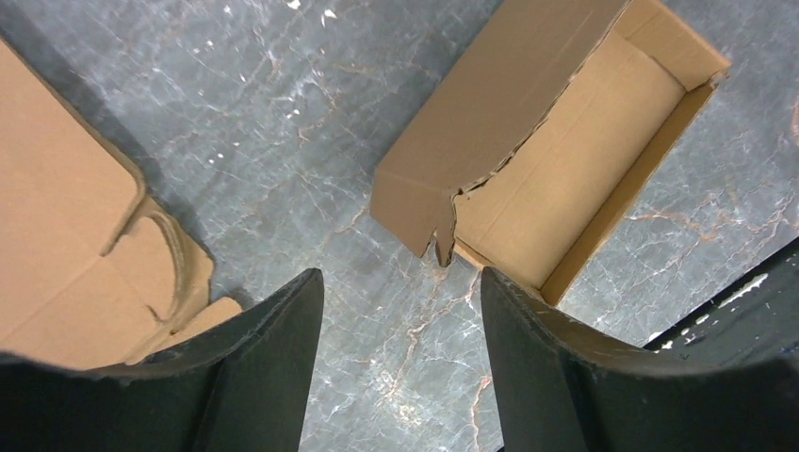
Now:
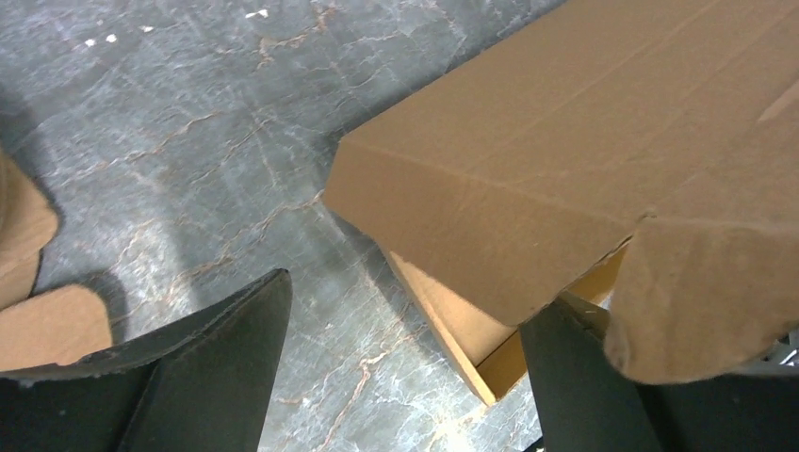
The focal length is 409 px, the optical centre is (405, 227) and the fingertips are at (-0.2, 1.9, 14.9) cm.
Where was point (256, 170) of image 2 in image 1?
[311, 212]
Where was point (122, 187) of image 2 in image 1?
[241, 238]
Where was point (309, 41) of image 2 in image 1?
[328, 120]
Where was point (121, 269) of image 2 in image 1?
[248, 286]
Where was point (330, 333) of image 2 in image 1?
[381, 313]
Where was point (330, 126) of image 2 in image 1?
[353, 171]
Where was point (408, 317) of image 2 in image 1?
[438, 295]
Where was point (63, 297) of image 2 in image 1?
[221, 304]
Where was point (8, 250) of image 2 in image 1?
[194, 283]
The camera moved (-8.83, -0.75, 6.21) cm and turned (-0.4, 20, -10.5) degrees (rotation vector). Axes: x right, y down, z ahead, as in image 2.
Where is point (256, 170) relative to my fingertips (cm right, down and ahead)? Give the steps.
Match in image 1: (311, 212)
Lens distortion: small
With the camera's turn undone = (311, 212) rotated by (0.4, -20, 10.5) degrees = (147, 172)
Shift in x = 147 - 256 = -109 px
Pixels from centre = 147 - 405 = -258 px
Depth = (focal length * move right - pixels from centre * move ahead) / shift = (409 * (-8.83) - (-258) * 6.21) / (-109) = (-3611.47 - (-1602.18)) / (-109) = -2009.29 / (-109) = 18.4 cm
Right of the camera = (x - centre x) * depth / focal length = (256 - 405) * 18.4 / 409 = -6.7 cm
Down from the camera = (y - centre y) * depth / focal length = (170 - 227) * 18.4 / 409 = -2.6 cm
Offset = (right, down, depth) - fingertips = (-6.7, -2.6, 18.4) - (-0.2, 1.9, 14.9) = (-6.5, -4.5, 3.5) cm
Would the fingertips close on that exact spot? no
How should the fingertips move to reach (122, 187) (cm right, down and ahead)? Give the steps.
Match in image 1: (241, 238)
Lens distortion: small
With the camera's turn undone = (241, 238) rotated by (0.4, -20, 10.5) degrees = (41, 185)
Shift in x = 41 - 122 = -81 px
Pixels from centre = 41 - 405 = -364 px
Depth = (focal length * move right - pixels from centre * move ahead) / shift = (409 * (-8.83) - (-364) * 6.21) / (-81) = (-3611.47 - (-2260.44)) / (-81) = -1351.03 / (-81) = 16.7 cm
Right of the camera = (x - centre x) * depth / focal length = (122 - 405) * 16.7 / 409 = -11.6 cm
Down from the camera = (y - centre y) * depth / focal length = (187 - 227) * 16.7 / 409 = -1.6 cm
Offset = (right, down, depth) - fingertips = (-11.6, -1.6, 16.7) - (-0.2, 1.9, 14.9) = (-11.4, -3.5, 1.8) cm
Would the fingertips close on that exact spot? no
